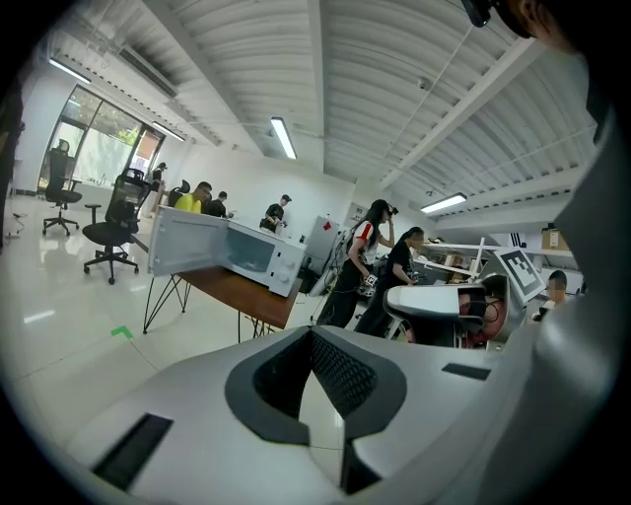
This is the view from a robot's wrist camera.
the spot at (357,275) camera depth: 4.3 feet.
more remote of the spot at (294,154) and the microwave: The spot at (294,154).
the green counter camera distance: No green counter in this image.
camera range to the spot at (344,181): 12.1 feet.
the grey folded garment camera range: Grey folded garment not found.
